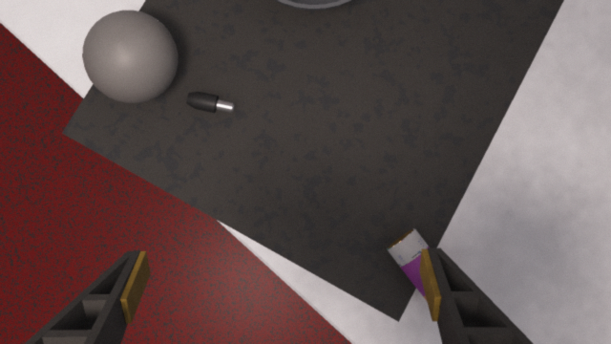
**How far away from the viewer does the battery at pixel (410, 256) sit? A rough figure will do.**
Approximately 16 inches

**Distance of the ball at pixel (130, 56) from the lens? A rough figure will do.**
Approximately 15 inches

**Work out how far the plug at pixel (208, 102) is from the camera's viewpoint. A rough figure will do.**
Approximately 17 inches

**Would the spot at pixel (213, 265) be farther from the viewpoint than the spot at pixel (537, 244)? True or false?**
True

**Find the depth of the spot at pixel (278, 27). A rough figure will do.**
Approximately 18 inches

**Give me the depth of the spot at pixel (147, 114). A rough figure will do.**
Approximately 18 inches

